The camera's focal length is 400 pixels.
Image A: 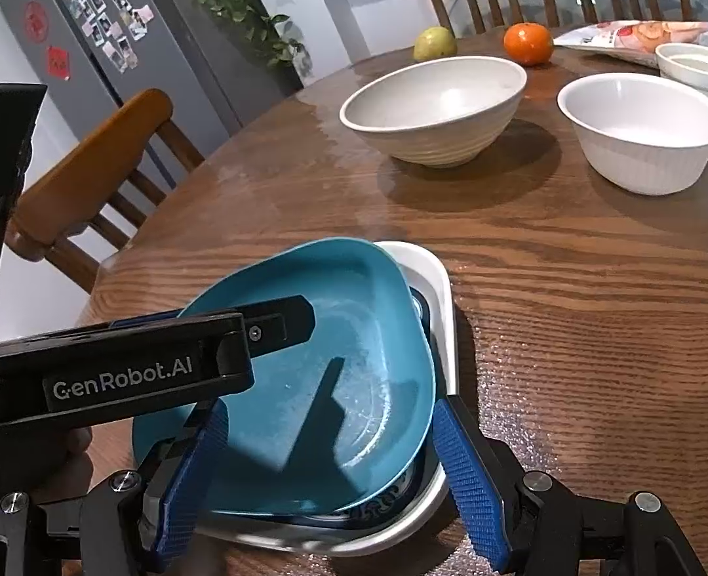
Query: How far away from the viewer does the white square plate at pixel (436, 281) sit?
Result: It's about 17.8 centimeters away.
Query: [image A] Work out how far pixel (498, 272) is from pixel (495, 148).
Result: They're about 13.3 centimeters apart.
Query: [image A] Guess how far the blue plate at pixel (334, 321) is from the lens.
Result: The blue plate at pixel (334, 321) sits about 18.7 centimeters away.
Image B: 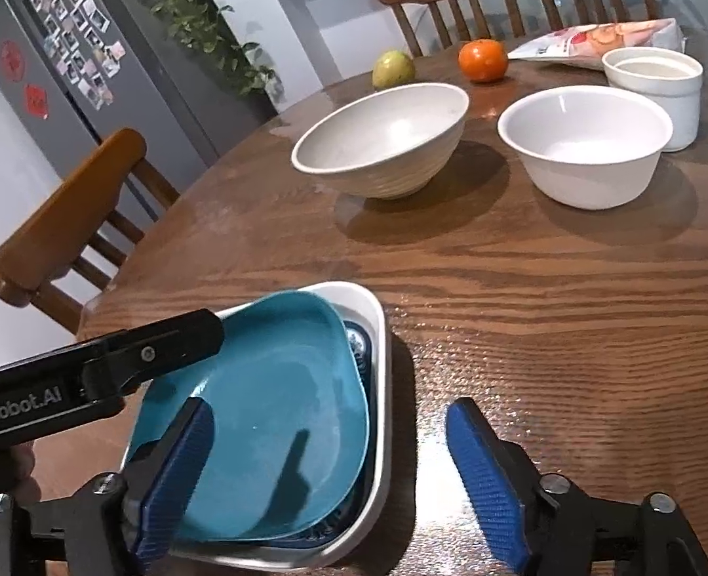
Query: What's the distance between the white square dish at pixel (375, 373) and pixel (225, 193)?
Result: I get 37.0 centimeters.
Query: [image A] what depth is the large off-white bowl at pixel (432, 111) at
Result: About 31.2 centimeters from the camera.
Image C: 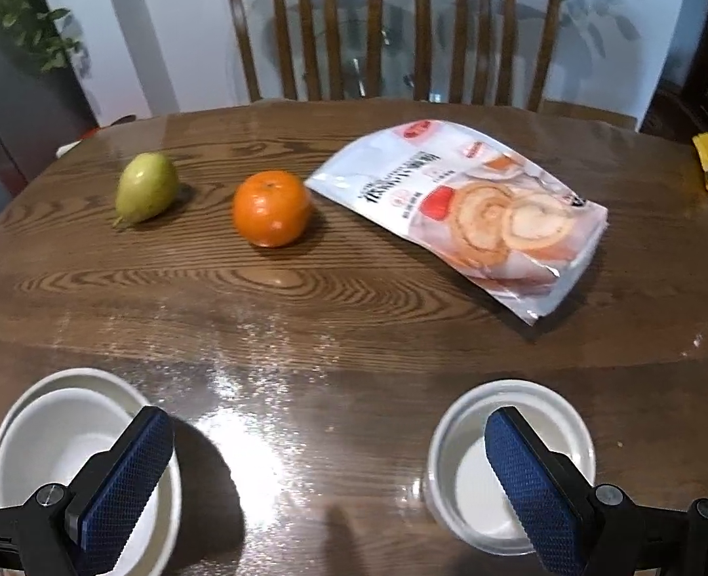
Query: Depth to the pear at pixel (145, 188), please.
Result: I'd estimate 30.0 centimeters.
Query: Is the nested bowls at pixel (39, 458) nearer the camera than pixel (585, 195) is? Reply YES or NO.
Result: YES
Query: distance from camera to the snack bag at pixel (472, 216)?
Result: About 26.1 centimeters from the camera.
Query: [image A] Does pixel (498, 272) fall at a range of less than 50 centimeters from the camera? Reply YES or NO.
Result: YES
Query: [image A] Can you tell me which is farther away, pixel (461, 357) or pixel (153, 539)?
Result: Pixel (461, 357) is the more distant one.
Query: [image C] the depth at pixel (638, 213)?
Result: Roughly 33.1 centimeters from the viewpoint.
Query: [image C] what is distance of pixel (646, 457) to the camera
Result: Pixel (646, 457) sits about 20.5 centimeters away.
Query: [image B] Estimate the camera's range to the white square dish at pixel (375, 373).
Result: About 17.4 centimeters.
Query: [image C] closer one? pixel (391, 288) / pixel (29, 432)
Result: Pixel (29, 432) is closer.
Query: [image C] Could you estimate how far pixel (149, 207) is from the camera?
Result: Maybe 31.1 centimeters.
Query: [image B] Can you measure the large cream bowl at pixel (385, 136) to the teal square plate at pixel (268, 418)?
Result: It's about 25.4 centimeters.
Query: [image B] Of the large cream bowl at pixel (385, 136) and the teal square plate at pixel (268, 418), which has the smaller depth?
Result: the teal square plate
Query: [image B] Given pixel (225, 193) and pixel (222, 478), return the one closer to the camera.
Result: I'd say pixel (222, 478).
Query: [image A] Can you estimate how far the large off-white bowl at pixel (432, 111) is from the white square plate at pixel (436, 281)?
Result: I get 20.0 centimeters.
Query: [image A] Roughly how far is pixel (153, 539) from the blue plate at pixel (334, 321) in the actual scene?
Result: Just about 13.5 centimeters.
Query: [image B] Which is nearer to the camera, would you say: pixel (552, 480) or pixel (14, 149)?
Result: The nearer one is pixel (552, 480).
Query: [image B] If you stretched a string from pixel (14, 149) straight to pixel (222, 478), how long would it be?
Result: They're about 187.0 centimeters apart.
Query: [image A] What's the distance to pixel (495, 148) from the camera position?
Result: 28.1 centimeters.
